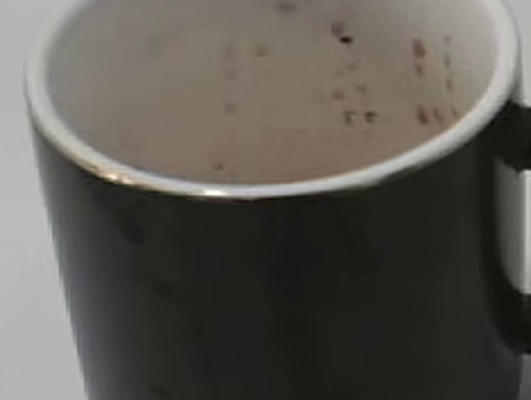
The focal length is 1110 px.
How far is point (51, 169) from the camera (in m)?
0.169
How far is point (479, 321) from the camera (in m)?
0.193
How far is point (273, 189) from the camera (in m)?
0.155
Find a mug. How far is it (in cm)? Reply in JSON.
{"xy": [280, 269], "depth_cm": 16.2}
